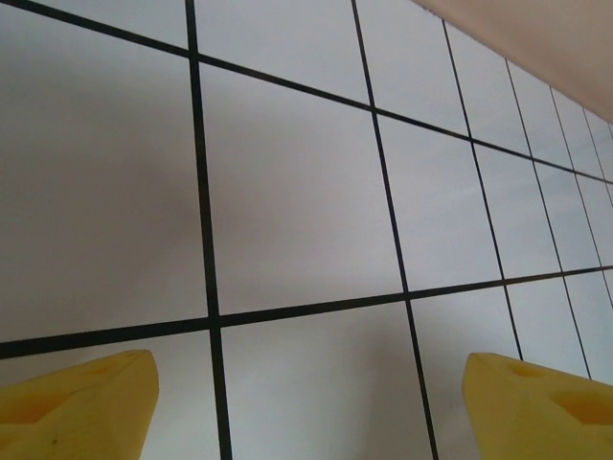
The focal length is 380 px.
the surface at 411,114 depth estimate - 227 millimeters
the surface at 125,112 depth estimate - 124 millimeters
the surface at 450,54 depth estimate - 278 millimeters
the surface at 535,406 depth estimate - 67 millimeters
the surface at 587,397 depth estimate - 71 millimeters
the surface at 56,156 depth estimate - 109 millimeters
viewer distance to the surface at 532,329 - 253 millimeters
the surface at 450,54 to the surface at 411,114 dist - 91 millimeters
